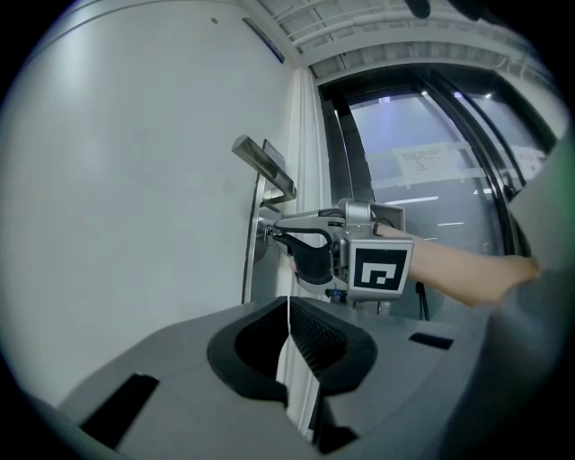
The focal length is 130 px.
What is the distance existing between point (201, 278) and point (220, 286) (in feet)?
0.10

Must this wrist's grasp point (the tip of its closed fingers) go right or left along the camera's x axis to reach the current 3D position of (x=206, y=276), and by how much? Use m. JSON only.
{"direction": "left", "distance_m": 0.106}

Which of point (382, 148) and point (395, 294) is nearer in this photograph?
point (395, 294)

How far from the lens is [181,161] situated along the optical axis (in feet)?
0.41

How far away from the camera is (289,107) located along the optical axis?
374 mm

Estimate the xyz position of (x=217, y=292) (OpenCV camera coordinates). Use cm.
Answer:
(-8.9, 8.0, 15.4)

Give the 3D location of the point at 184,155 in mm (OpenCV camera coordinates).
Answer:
(-123, -90, 127)

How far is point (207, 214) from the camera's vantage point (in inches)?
6.09

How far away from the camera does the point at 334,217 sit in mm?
168

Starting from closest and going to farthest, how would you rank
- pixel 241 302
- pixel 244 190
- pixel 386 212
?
pixel 386 212, pixel 241 302, pixel 244 190

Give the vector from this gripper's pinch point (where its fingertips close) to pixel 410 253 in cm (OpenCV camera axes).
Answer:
(9.1, -3.5, -2.4)

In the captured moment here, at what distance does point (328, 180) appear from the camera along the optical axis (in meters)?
0.56

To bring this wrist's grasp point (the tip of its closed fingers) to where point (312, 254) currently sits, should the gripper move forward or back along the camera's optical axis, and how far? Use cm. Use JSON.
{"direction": "forward", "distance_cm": 6.5}

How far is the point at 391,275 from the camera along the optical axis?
0.10 metres

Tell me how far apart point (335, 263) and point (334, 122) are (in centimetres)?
103.3

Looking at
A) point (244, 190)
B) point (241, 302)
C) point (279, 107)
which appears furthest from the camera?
point (279, 107)

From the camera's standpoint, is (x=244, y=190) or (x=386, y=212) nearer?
(x=386, y=212)

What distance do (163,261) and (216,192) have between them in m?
0.10

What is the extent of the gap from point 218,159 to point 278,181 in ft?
0.30

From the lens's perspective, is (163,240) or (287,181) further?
(287,181)

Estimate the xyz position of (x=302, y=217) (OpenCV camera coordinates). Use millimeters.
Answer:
(21, -18, 189)

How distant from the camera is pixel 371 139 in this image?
2.121 ft

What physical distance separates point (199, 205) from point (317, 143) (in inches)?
16.74

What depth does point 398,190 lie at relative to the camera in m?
0.52

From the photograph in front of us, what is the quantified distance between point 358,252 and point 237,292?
168 millimetres

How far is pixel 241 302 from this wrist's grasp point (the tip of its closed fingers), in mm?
118

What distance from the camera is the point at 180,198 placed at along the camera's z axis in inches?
4.93
